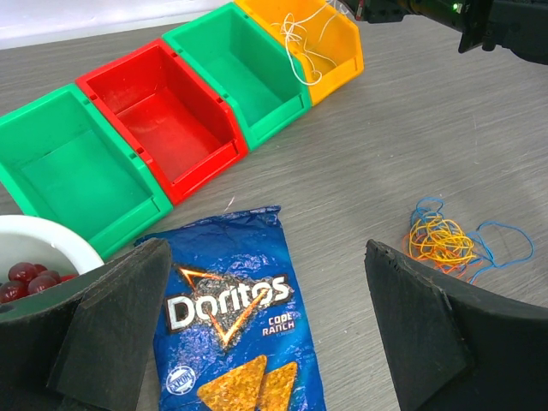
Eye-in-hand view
Q: Tell me the distance from the viewpoint to the spot at <316, 43>.
A: approximately 54.7 cm
Q: At which pixel can you see the chip bag, and how far away, in cm? Don't guess: give 'skip' if it isn't shown.
A: <232, 312>, 36.4 cm
